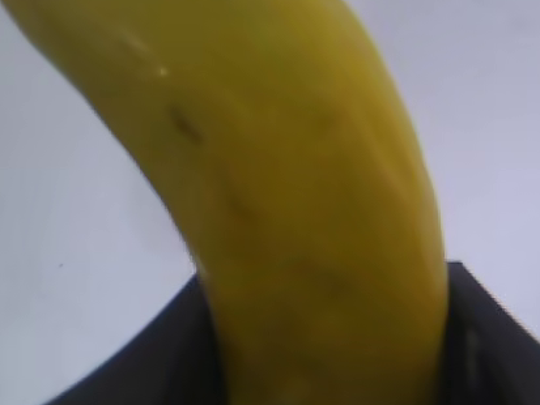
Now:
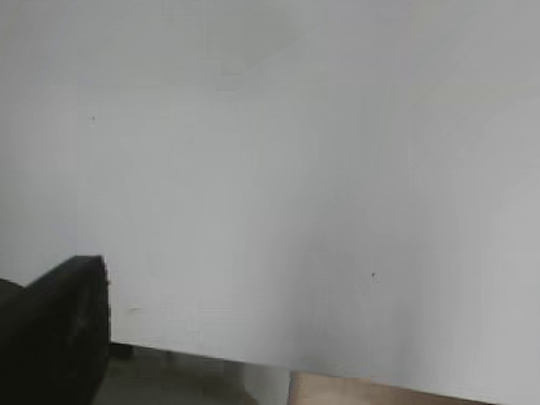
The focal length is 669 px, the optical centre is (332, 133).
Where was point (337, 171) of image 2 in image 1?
out of view
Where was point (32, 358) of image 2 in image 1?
on the gripper
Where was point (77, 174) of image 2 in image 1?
out of view
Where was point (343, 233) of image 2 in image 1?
out of view
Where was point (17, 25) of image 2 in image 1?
out of view
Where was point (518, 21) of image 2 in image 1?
out of view
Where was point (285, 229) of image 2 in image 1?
out of view
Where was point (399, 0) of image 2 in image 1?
out of view
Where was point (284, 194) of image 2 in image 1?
out of view
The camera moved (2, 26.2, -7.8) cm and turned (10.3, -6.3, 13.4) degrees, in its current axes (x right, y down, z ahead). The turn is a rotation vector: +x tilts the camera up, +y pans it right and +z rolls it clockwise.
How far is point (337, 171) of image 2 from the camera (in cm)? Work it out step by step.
In image 1: out of view, so can't triangulate
Depth ~ 34.5 cm
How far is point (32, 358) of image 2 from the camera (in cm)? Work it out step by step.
In image 1: it moves with the camera, so can't triangulate
Depth ~ 9.2 cm
